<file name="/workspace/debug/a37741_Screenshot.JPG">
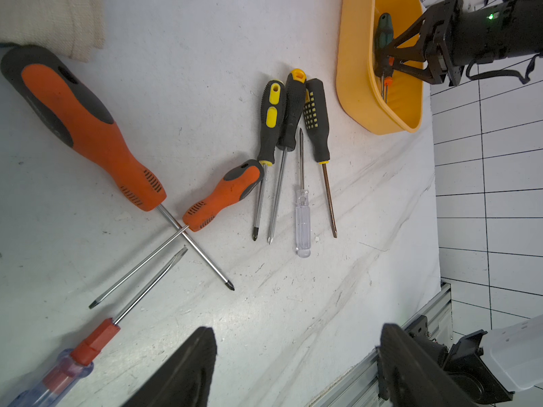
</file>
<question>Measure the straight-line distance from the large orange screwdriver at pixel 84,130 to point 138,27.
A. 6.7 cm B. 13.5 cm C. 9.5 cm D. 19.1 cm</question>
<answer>C.</answer>
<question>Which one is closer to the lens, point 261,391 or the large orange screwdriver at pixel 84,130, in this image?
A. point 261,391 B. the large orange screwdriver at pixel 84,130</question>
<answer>B.</answer>
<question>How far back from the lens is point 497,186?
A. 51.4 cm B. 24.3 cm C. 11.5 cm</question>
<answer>A.</answer>
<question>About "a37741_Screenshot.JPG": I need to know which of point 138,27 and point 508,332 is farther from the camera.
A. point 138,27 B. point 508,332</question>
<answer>B.</answer>
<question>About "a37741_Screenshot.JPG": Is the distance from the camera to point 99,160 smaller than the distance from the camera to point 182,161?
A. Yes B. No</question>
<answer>A.</answer>
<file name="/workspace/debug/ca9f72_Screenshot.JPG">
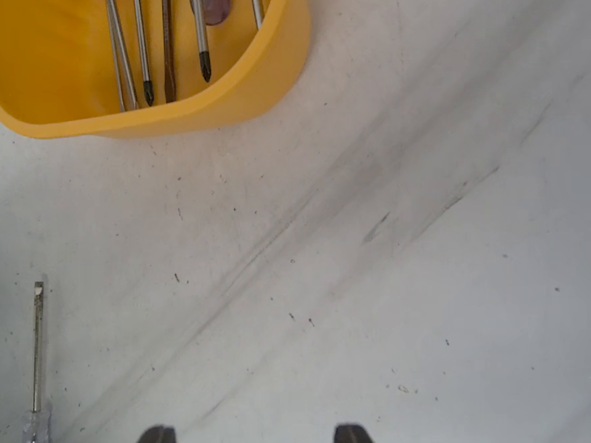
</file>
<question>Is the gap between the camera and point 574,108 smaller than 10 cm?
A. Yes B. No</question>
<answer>B.</answer>
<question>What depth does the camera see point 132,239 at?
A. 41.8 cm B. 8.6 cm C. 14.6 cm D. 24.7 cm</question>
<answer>D.</answer>
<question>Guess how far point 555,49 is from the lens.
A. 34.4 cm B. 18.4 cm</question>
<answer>B.</answer>
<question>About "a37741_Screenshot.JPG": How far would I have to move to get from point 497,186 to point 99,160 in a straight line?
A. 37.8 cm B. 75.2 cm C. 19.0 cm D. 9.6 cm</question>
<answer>B.</answer>
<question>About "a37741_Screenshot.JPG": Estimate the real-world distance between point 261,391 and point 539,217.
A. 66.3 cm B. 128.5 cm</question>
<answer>A.</answer>
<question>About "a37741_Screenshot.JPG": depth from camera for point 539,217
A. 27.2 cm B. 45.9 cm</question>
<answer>B.</answer>
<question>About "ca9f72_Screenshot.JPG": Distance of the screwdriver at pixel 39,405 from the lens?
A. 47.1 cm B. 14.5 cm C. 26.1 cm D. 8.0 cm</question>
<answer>C.</answer>
